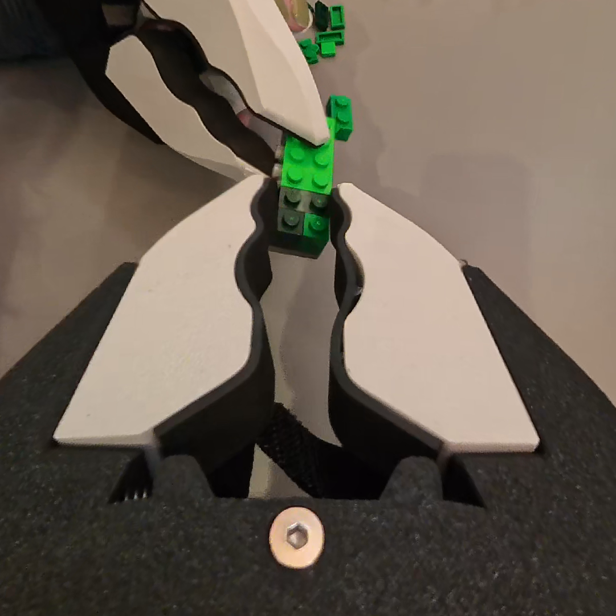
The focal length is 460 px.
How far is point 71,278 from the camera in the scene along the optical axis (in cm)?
23.4

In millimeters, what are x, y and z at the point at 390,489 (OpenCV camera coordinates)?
(10, 21, 63)

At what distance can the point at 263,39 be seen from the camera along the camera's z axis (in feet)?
0.400

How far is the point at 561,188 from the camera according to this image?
0.216 meters

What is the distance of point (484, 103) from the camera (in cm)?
22.6

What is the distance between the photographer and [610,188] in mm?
213

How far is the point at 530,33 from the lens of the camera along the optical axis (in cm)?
22.9

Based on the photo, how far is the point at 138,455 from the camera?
0.066m

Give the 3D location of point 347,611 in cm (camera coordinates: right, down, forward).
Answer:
(0.4, 2.8, 5.1)

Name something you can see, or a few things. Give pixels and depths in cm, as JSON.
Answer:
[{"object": "narrow green strip", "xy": [306, 188], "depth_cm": 13.4}, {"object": "grey table", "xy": [554, 206], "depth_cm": 21.5}]

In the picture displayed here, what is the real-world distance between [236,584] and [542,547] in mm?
32

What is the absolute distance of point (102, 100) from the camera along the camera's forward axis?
0.177 m
